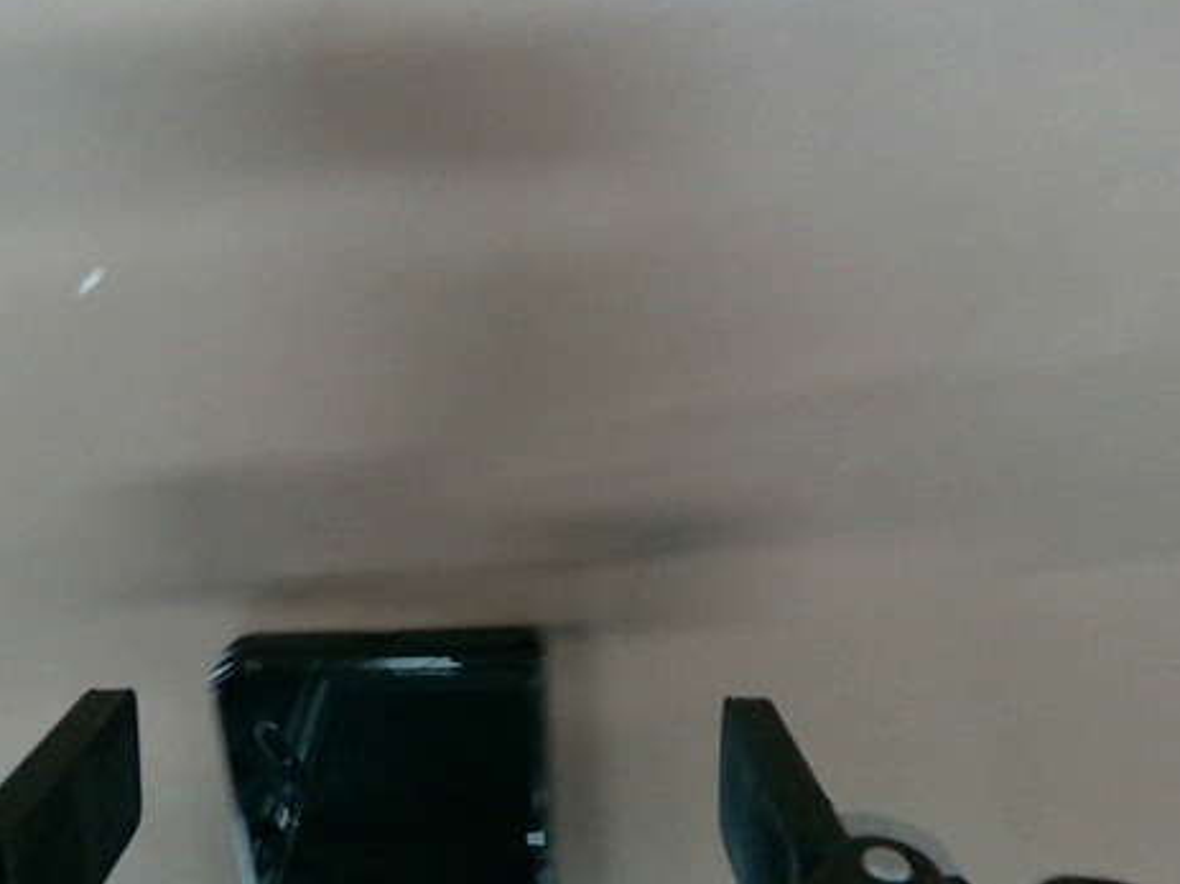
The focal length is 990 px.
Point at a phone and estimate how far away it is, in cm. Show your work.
Position in the image: (388, 765)
Edge pixels: (232, 792), (548, 786)
Span in pixels = √((548 - 232)² + (792 - 786)²) = 316 px
True span ≈ 7.0 cm
Depth = focal length · true span / span in pixels = 990 · 7.0 / 316 = 21.9 cm
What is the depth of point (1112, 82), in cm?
17.2
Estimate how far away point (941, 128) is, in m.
0.17
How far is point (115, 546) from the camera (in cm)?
21.0
